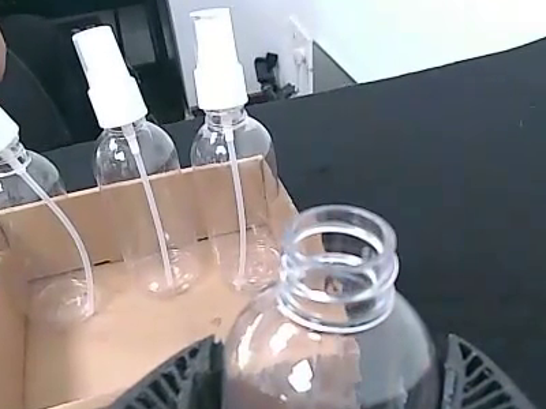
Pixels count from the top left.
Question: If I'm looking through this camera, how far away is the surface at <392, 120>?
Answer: 0.435 meters.

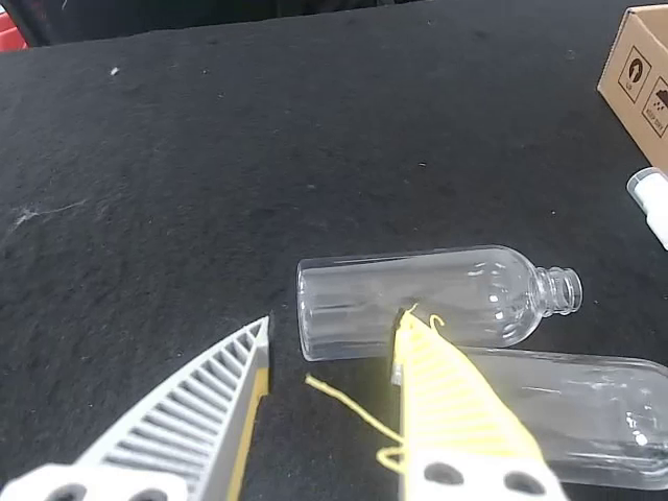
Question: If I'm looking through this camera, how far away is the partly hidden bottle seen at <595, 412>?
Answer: 0.179 meters.

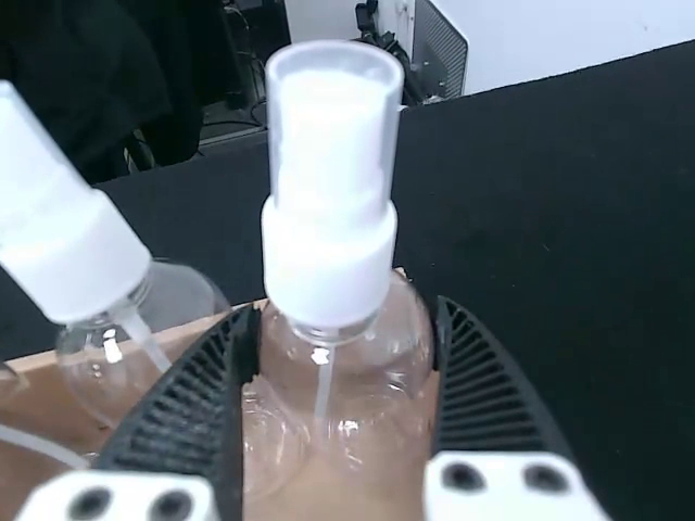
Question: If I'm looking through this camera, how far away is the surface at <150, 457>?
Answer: 0.085 meters.

